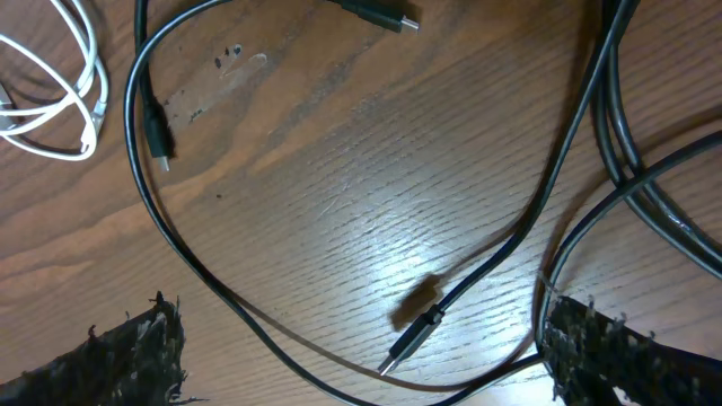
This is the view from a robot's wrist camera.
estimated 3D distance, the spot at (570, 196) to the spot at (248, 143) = 15 centimeters.
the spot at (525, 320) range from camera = 18 centimeters.
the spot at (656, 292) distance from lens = 16 centimeters.
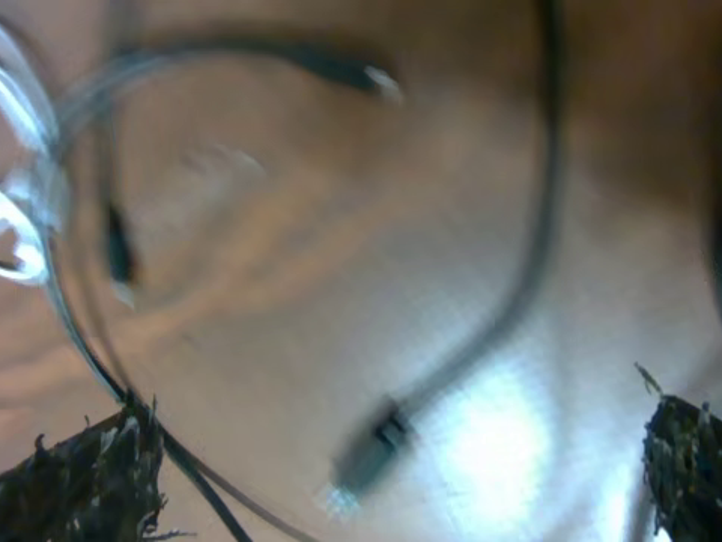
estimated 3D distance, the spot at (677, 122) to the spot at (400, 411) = 12 centimeters.
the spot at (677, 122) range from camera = 11 centimeters.
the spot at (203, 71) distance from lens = 16 centimeters.
